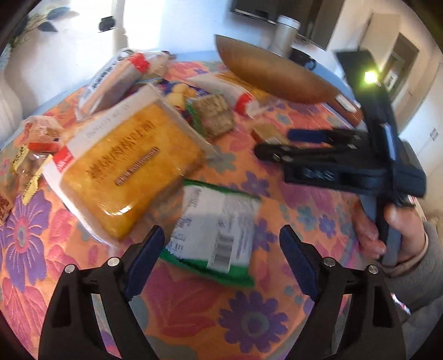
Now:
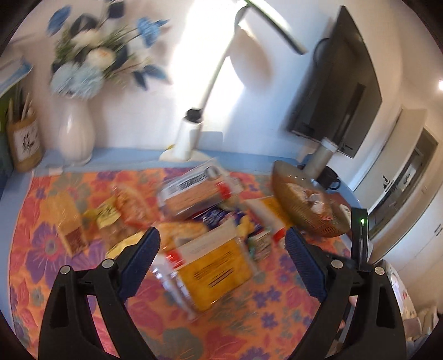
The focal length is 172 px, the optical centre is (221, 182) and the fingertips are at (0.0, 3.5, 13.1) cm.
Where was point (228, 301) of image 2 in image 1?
[173, 209]
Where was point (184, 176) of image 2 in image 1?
[97, 74]
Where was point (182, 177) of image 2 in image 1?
[96, 76]
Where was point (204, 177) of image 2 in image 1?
[116, 62]
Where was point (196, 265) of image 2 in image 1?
[92, 155]
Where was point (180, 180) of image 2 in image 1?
[94, 79]
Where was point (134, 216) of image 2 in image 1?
[35, 136]
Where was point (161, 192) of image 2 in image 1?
[79, 103]
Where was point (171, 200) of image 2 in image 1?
[86, 103]
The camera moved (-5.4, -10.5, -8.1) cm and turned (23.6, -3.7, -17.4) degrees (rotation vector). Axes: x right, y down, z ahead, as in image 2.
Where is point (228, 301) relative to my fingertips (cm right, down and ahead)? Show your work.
In image 1: (173, 209)
Lens distortion: large, but it has little effect on this depth
Without the rotation = (173, 209) rotated by (-23.6, 3.7, 17.4) degrees = (160, 272)
Disparity in x = 160 - 228 = -68 px
Pixels from centre = 160 - 221 = -61 px
Depth = (focal length × move right - pixels from centre × move ahead) / disparity = (172 × (-5.4) - (-61) × (-8.1)) / (-68) = (-928.8 - 494.1) / (-68) = -1422.9 / (-68) = 20.9 cm
Right of the camera ≈ 1.0 cm
Down from the camera ≈ 17.5 cm
From the fingertips = (right, down, depth) - fingertips = (1.0, 17.5, 20.9) - (0.0, 3.5, 13.1) = (1.0, 14.0, 7.8) cm
Between the fingers? no
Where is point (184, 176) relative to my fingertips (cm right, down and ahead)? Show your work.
In image 1: (97, 74)
Lens distortion: too large to triangulate
Depth by eye ≈ 30.9 cm
Right of the camera ≈ -6.8 cm
Down from the camera ≈ -1.2 cm
From the fingertips = (right, down, depth) - fingertips = (-6.8, -1.2, 30.9) - (0.0, 3.5, 13.1) = (-6.8, -4.7, 17.8) cm
Between the fingers? no
